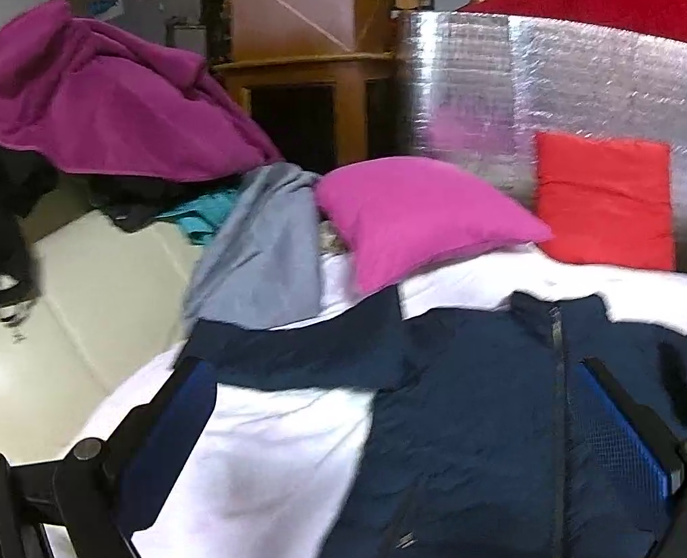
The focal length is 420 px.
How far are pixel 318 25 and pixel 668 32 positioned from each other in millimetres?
938

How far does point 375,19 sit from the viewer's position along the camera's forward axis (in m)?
0.955

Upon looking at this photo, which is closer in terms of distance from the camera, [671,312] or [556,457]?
[556,457]

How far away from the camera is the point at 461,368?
0.547 metres

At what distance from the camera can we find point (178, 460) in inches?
3.51

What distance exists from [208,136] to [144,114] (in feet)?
0.473

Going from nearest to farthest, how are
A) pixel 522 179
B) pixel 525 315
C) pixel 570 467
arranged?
pixel 570 467, pixel 525 315, pixel 522 179

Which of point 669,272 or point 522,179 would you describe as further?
point 522,179

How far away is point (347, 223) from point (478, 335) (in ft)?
0.973

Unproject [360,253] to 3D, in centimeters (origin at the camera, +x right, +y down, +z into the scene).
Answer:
(2.7, -4.2, 68.1)

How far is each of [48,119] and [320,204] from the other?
53.7cm

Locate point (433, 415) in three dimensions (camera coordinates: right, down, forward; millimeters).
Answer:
(106, 169, 479)

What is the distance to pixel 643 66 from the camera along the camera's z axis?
2.534 feet

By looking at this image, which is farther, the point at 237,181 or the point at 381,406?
the point at 237,181

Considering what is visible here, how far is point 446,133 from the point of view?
109.4cm

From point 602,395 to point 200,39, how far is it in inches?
201.42

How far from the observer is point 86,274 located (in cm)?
56.8

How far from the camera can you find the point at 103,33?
0.555 m

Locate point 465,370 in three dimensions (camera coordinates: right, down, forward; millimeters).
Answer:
(164, 128, 541)

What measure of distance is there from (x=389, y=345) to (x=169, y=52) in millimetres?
653

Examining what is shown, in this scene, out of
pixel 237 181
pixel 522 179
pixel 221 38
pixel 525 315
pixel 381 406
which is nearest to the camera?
pixel 381 406

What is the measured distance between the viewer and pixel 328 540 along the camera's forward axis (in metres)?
0.358

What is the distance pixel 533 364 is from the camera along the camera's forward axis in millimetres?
542
